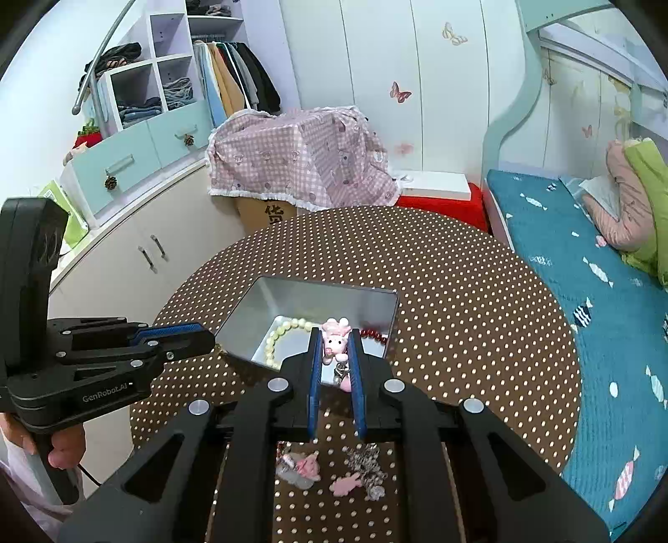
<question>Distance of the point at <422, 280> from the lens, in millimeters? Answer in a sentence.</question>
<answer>It's roughly 308 mm from the lens.</answer>
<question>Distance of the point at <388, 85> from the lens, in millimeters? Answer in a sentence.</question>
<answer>It's roughly 1152 mm from the lens.</answer>
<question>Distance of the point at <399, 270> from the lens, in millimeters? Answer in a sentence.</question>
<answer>It's roughly 332 mm from the lens.</answer>
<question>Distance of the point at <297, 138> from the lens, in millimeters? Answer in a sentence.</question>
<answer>It's roughly 831 mm from the lens.</answer>
